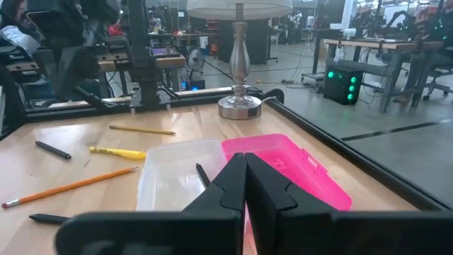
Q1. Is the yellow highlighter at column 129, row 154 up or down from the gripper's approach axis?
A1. Down.

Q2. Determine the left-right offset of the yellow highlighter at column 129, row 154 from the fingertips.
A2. Left: 0.203 metres.

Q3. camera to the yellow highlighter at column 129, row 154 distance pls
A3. 0.453 metres.

